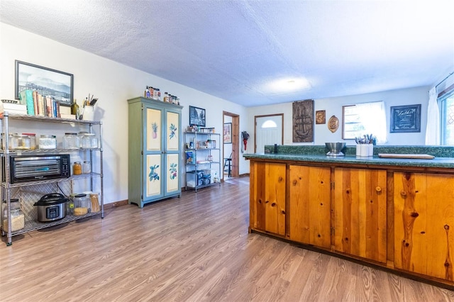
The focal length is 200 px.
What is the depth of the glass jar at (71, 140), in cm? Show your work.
Opposite edges: (62, 141), (79, 141)
Actual size ≈ 23.6 cm
Size in pixels = 79 − 62 = 17 px
Distance = focal length × actual size ÷ size in pixels = 200 × 23.6 ÷ 17 = 277.6 cm
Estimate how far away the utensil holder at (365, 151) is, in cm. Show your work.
Opposite edges: (355, 150), (373, 150)
Actual size ≈ 18.4 cm
Size in pixels = 373 − 355 = 18 px
Distance = focal length × actual size ÷ size in pixels = 200 × 18.4 ÷ 18 = 204.4 cm
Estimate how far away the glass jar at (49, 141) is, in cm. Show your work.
Opposite edges: (39, 141), (56, 141)
Actual size ≈ 21.9 cm
Size in pixels = 56 − 39 = 17 px
Distance = focal length × actual size ÷ size in pixels = 200 × 21.9 ÷ 17 = 257.6 cm
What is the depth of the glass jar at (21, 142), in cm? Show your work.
Opposite edges: (10, 141), (30, 141)
Actual size ≈ 22.5 cm
Size in pixels = 30 − 10 = 20 px
Distance = focal length × actual size ÷ size in pixels = 200 × 22.5 ÷ 20 = 225.0 cm
